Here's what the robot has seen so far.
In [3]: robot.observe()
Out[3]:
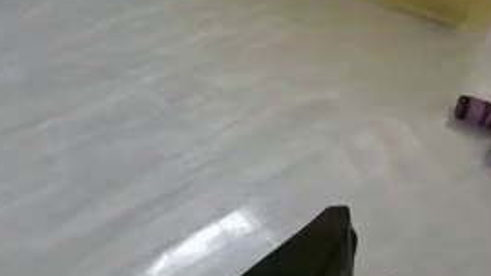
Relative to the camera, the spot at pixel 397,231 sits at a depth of 18 cm.
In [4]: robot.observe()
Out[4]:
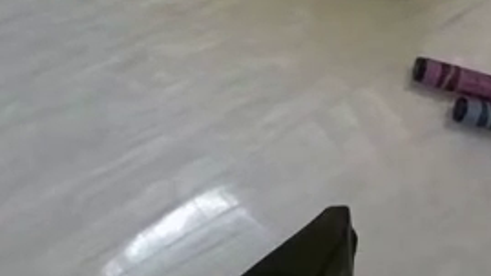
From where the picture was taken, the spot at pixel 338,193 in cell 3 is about 18 cm away.
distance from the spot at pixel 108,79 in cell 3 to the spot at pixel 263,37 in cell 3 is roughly 5 cm
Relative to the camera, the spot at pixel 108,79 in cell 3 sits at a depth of 19 cm.
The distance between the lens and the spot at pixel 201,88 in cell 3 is 19 cm.
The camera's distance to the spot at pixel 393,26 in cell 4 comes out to 20 cm.
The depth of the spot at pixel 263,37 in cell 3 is 20 cm.
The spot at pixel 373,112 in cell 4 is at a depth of 19 cm.
